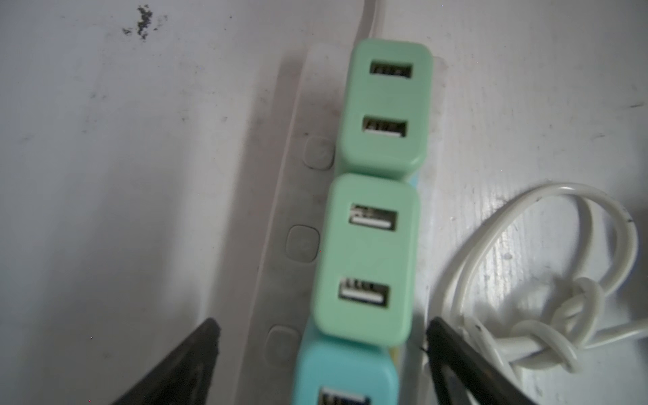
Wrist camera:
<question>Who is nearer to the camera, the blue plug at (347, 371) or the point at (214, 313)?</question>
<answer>the blue plug at (347, 371)</answer>
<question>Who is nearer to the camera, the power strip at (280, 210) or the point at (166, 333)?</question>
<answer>the power strip at (280, 210)</answer>
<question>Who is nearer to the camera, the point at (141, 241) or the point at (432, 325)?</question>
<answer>the point at (432, 325)</answer>
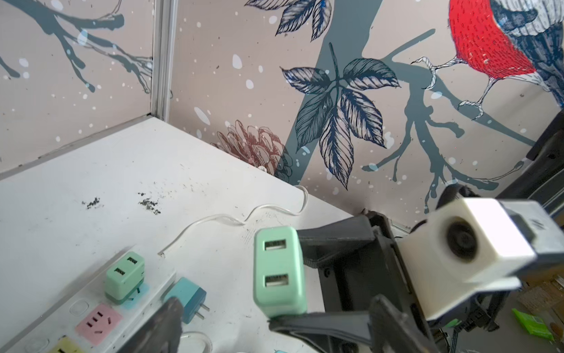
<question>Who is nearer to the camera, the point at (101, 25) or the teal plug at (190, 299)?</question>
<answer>the teal plug at (190, 299)</answer>
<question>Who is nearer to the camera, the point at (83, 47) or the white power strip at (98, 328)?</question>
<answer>the white power strip at (98, 328)</answer>
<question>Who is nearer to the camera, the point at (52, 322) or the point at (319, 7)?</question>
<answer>the point at (52, 322)</answer>
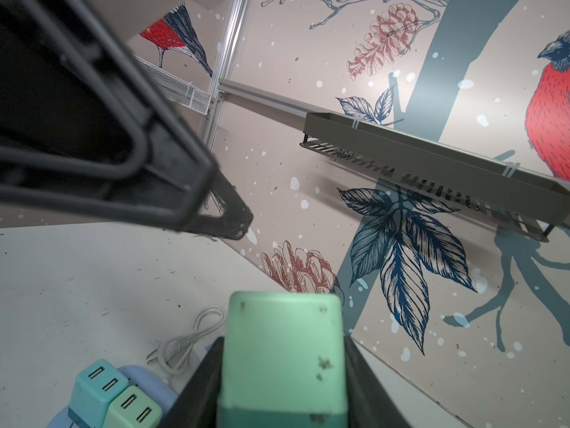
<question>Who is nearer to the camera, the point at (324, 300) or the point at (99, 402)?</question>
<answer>the point at (324, 300)</answer>
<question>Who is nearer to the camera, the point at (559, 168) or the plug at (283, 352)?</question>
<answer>the plug at (283, 352)</answer>
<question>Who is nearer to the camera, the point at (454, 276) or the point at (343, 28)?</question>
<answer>the point at (454, 276)</answer>
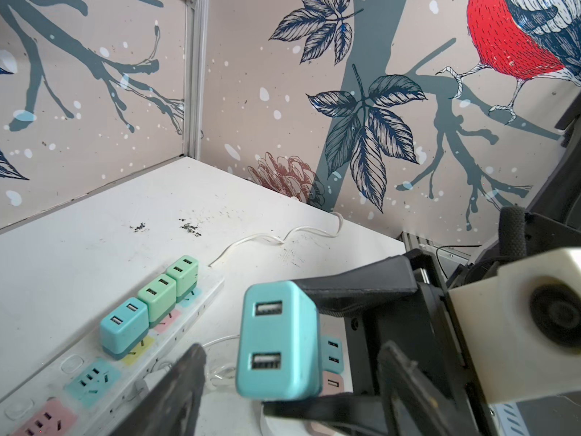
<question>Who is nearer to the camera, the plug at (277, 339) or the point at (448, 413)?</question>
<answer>the point at (448, 413)</answer>
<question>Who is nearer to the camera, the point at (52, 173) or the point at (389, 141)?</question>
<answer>the point at (52, 173)</answer>
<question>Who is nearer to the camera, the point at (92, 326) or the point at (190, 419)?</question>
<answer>the point at (190, 419)</answer>
